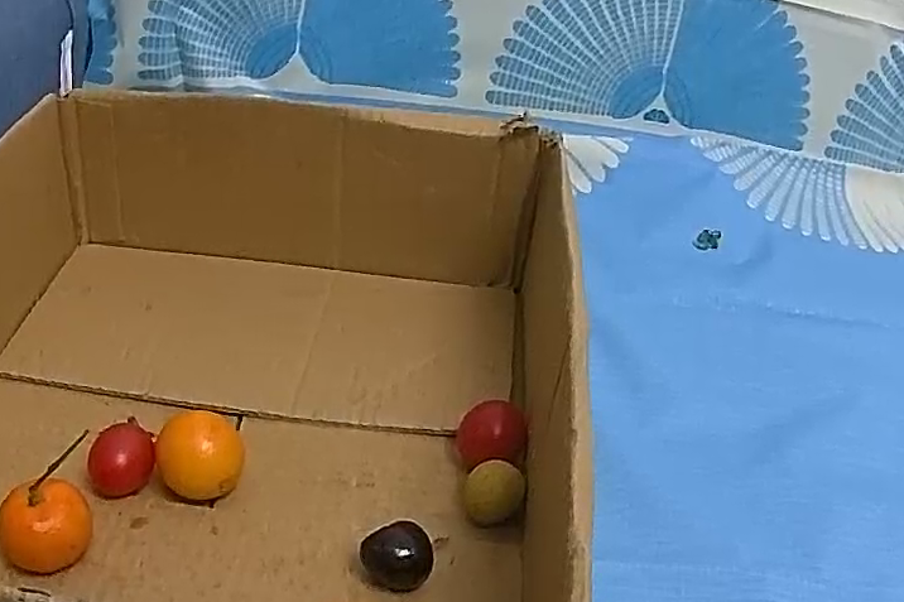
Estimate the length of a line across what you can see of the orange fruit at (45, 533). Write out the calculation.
Actual span ≈ 3.7 cm
Edges: (34, 482), (54, 572)
Span in the image = sqrt((54 - 34)^2 + (572 - 482)^2) = 92 px
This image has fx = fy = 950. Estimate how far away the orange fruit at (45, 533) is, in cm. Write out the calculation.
Depth = focal length * actual span / span in the image = 950 * 3.7 / 92 = 38.2 cm
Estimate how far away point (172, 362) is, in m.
0.482
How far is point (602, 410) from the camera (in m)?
0.502
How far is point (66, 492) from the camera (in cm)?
36.8
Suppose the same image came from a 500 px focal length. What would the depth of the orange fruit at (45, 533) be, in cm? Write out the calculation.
Depth = focal length * actual span / span in the image = 500 * 3.7 / 92 = 20.1 cm
